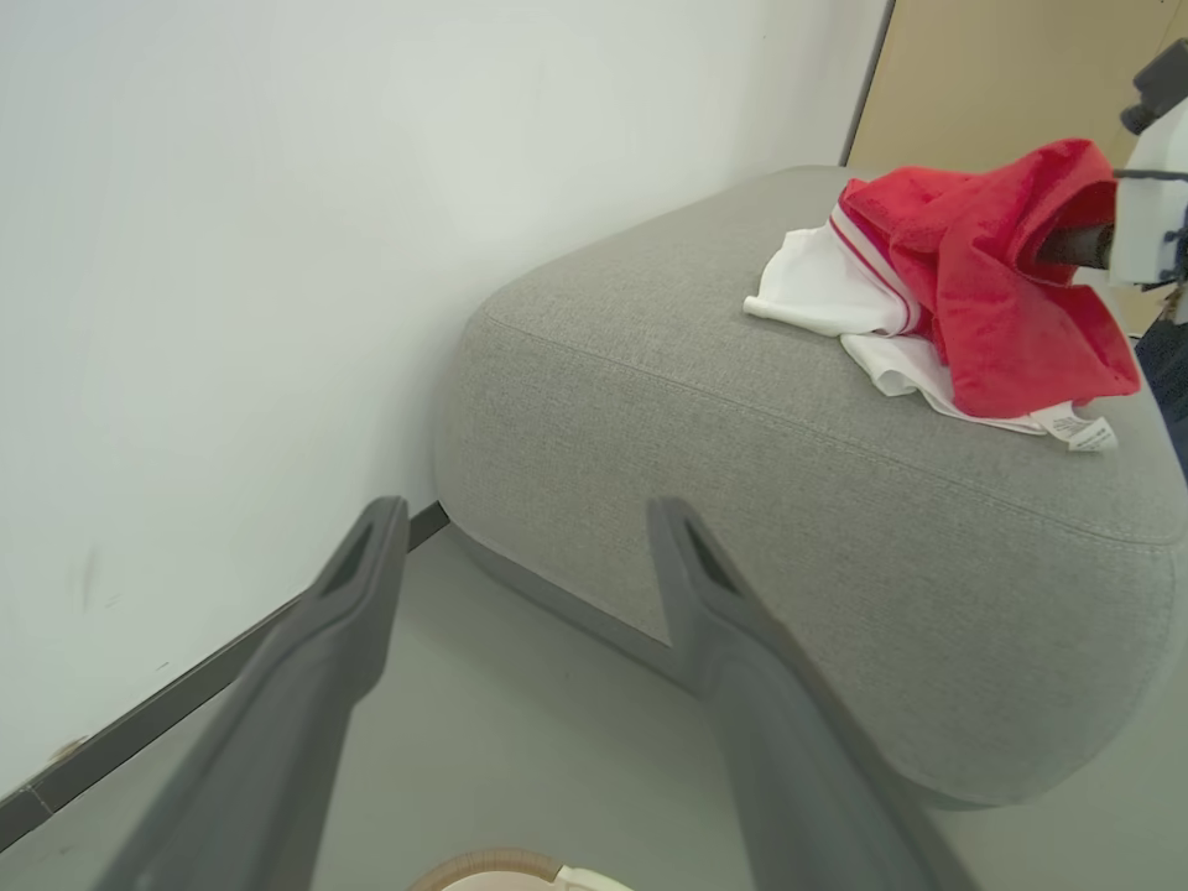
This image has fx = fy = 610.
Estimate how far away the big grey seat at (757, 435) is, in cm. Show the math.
True span ≈ 51.0 cm
Opposite edges: (532, 271), (1135, 712)
Span in pixels = √((1135 − 532)² + (712 − 271)²) = 747 px
Distance from the camera = focal length × true span ÷ span in pixels = 610 × 51.0 ÷ 747 = 41.6 cm
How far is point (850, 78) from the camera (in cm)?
145.4
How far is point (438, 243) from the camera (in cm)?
56.1
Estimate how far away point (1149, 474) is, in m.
0.34
